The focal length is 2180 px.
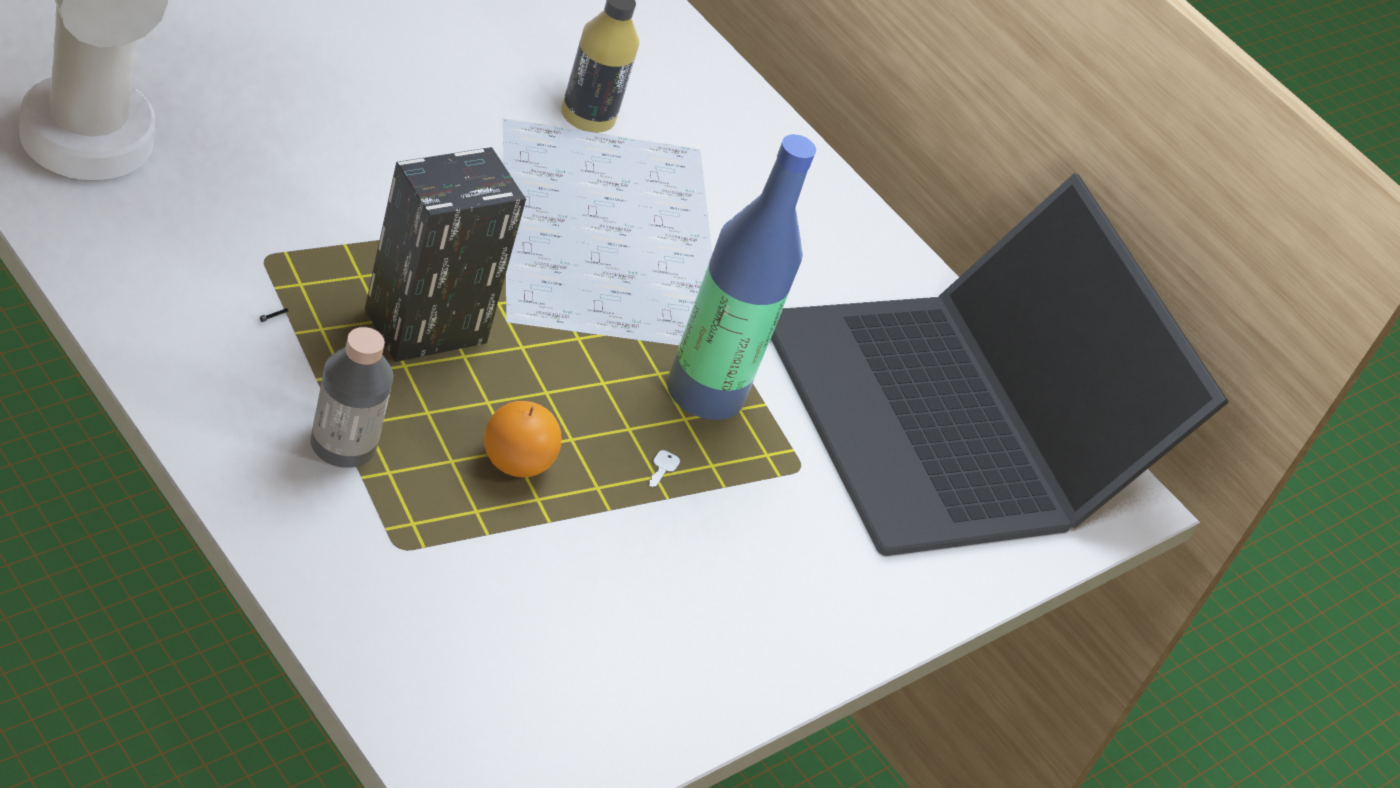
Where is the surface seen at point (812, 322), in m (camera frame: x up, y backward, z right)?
(0.070, -2.122, 0.110)

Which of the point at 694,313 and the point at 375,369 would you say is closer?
the point at 375,369

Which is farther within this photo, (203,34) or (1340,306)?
(203,34)

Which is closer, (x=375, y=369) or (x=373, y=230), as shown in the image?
(x=375, y=369)

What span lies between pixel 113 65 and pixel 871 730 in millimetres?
1311

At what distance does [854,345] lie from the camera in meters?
2.11

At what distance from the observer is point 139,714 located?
8.243 feet

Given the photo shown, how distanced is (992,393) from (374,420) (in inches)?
24.82

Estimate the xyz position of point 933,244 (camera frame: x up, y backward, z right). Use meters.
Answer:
(0.165, -2.403, 0.258)

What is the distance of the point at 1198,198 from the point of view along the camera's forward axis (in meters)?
2.09

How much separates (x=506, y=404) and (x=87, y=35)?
487 millimetres

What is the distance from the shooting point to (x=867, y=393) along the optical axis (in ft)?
6.80

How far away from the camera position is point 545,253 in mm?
2106

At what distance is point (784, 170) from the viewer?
183.1 cm

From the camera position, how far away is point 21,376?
2812 millimetres

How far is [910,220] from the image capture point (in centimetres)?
242.1

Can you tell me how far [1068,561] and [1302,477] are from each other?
1453 mm
